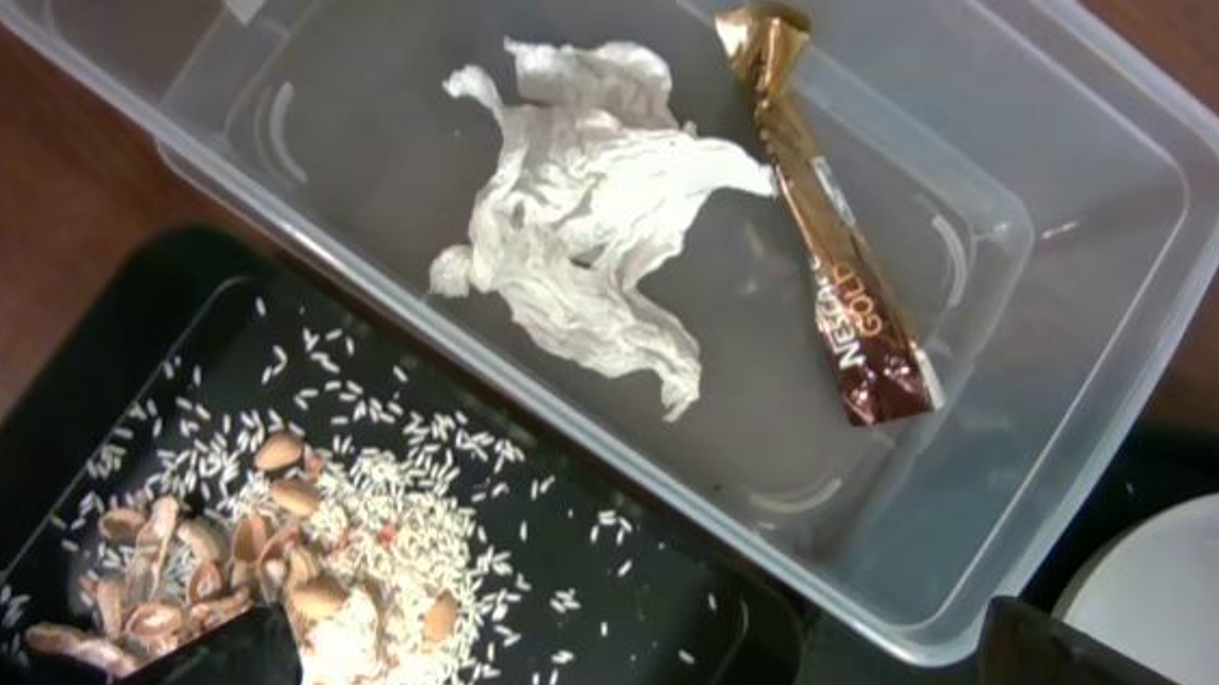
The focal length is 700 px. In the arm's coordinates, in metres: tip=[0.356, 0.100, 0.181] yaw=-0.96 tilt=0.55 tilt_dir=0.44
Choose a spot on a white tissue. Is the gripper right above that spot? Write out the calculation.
White tissue: pixel (601, 184)
Where the gripper would land: (592, 515)
Offset right in the picture ≈ 0.000 m
Offset up in the picture ≈ 0.117 m
Picture right, in the arm's axes = (cos(yaw), sin(yaw)) = (cos(-0.96), sin(-0.96)) = (0.574, -0.819)
Picture up, in the arm's axes = (-sin(yaw), cos(yaw)) = (0.819, 0.574)
Move = offset right * picture right + offset up * picture up = 0.000 * (0.574, -0.819) + 0.117 * (0.819, 0.574) = (0.096, 0.067) m
Goal = tip + move = (0.356, 0.100) + (0.096, 0.067) = (0.452, 0.167) m
Distance to move = sqrt(0.096^2 + 0.067^2) = 0.117 m
Lined up (within 0.02 m)? 0.117 >= 0.02, so no
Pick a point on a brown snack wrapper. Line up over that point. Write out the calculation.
Brown snack wrapper: pixel (889, 385)
Where the gripper would land: (592, 515)
Offset right in the picture ≈ 0.113 m
Offset up in the picture ≈ 0.052 m
Picture right, in the arm's axes = (cos(yaw), sin(yaw)) = (cos(-0.96), sin(-0.96)) = (0.574, -0.819)
Picture up, in the arm's axes = (-sin(yaw), cos(yaw)) = (0.819, 0.574)
Move = offset right * picture right + offset up * picture up = 0.113 * (0.574, -0.819) + 0.052 * (0.819, 0.574) = (0.107, -0.063) m
Goal = tip + move = (0.356, 0.100) + (0.107, -0.063) = (0.463, 0.037) m
Distance to move = sqrt(0.107^2 + (-0.063)^2) = 0.124 m
Already lined up (within 0.02 m)? 0.124 >= 0.02, so no
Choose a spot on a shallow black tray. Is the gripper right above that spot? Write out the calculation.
Shallow black tray: pixel (173, 312)
Where the gripper would land: (592, 515)
Offset right in the picture ≈ -0.160 m
Offset up in the picture ≈ 0.077 m
Picture right, in the arm's axes = (cos(yaw), sin(yaw)) = (cos(-0.96), sin(-0.96)) = (0.574, -0.819)
Picture up, in the arm's axes = (-sin(yaw), cos(yaw)) = (0.819, 0.574)
Move = offset right * picture right + offset up * picture up = -0.160 * (0.574, -0.819) + 0.077 * (0.819, 0.574) = (-0.029, 0.175) m
Goal = tip + move = (0.356, 0.100) + (-0.029, 0.175) = (0.327, 0.275) m
Distance to move = sqrt((-0.029)^2 + 0.175^2) = 0.177 m
Lined up (within 0.02 m)? 0.177 >= 0.02, so no
